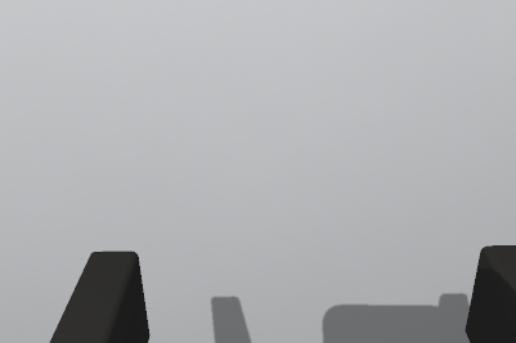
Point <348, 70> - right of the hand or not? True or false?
true
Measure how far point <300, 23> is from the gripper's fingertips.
approximately 2.9 inches
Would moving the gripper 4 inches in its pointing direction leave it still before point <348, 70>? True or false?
false
